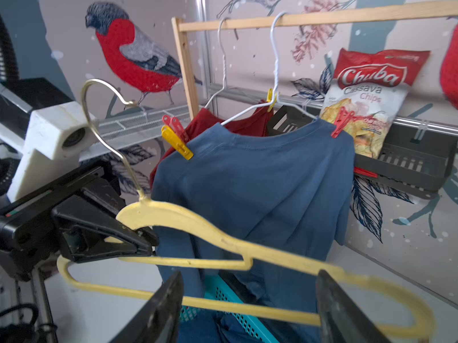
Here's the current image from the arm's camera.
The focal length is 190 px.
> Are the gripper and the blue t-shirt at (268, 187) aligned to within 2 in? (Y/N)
N
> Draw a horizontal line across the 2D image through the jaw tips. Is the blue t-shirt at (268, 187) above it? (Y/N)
Y
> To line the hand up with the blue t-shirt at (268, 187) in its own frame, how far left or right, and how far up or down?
right: 3.8 cm; down: 11.0 cm
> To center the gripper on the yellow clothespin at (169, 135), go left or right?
left
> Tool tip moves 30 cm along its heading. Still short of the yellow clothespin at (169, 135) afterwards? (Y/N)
N
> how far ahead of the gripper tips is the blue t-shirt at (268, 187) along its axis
roughly 26.0 cm
